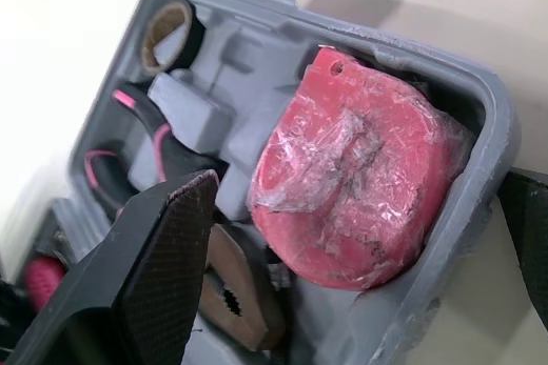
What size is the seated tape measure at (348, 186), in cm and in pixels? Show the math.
Real size ≈ 5.3 cm
Endpoints: (301, 277), (404, 81)
Size in the image = sqrt((404 - 301)^2 + (277 - 81)^2) = 221 px
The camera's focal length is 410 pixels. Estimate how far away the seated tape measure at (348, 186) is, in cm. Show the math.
Depth = focal length * real size / size in the image = 410 * 5.3 / 221 = 9.8 cm
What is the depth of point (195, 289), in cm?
8.6
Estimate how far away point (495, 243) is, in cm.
9.4
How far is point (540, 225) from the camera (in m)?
0.08
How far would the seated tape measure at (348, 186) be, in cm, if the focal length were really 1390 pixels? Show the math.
Depth = focal length * real size / size in the image = 1390 * 5.3 / 221 = 33.3 cm
